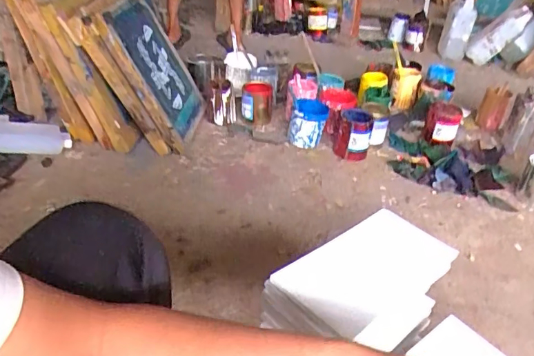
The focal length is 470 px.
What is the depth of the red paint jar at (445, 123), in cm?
163.1
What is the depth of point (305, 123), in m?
1.51
